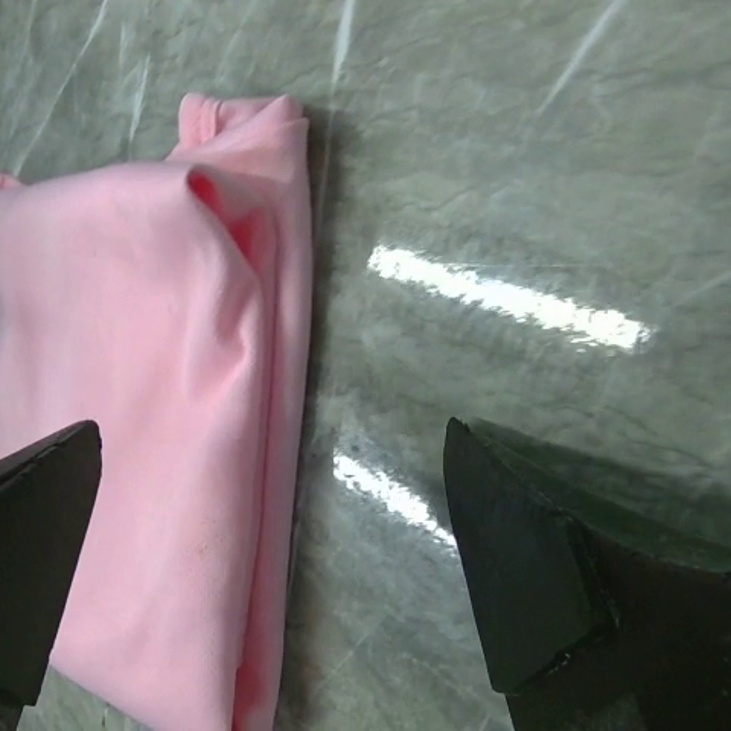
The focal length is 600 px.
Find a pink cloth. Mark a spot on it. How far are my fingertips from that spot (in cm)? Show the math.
Where the fingertips would meet: at (269, 437), depth ≈ 14.9 cm
Pink cloth: at (131, 297), depth ≈ 19.7 cm
Ahead = object depth - fingertip depth = 19.7 - 14.9 = 4.8 cm
Right of the fingertips ≈ -4.7 cm
Down from the fingertips ≈ -4.0 cm
Total distance = √(ahead² + right² + down²) = √(4.8² + (-4.7)² + (-4.0)²) = 7.8 cm
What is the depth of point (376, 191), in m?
0.165
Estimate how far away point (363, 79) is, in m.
0.167
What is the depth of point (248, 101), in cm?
17.8
